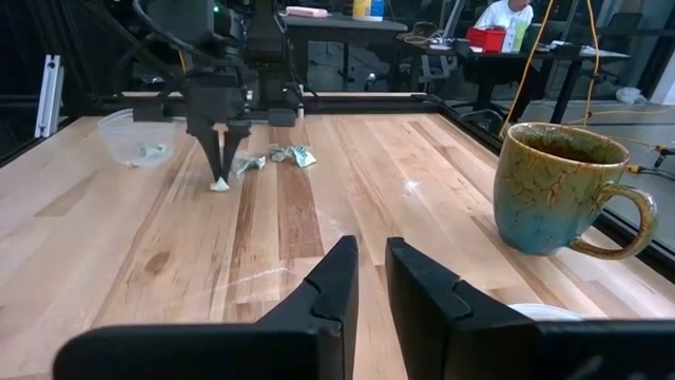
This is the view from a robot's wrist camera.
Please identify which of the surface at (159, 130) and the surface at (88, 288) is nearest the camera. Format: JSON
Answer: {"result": "surface at (88, 288)"}
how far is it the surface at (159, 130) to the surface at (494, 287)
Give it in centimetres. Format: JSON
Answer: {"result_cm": 45.2}
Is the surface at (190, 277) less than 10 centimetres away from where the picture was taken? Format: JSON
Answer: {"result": false}
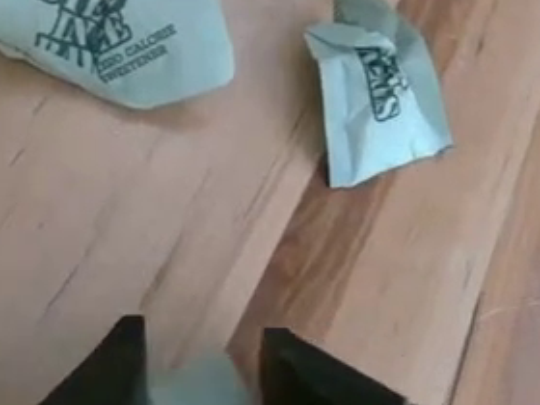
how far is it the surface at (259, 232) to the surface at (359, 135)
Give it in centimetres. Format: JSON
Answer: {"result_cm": 2.9}
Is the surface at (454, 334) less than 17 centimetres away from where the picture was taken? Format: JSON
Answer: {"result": true}
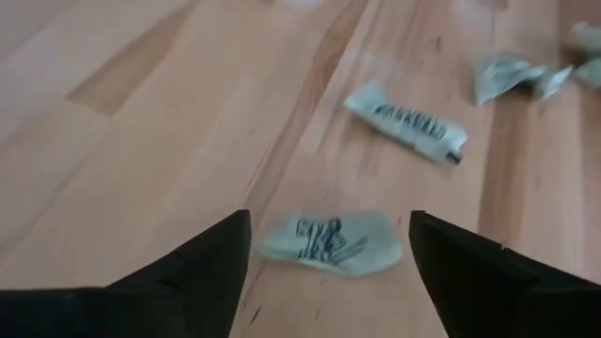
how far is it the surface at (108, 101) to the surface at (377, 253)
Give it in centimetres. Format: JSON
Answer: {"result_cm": 15.5}
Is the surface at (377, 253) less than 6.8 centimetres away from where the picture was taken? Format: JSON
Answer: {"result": false}
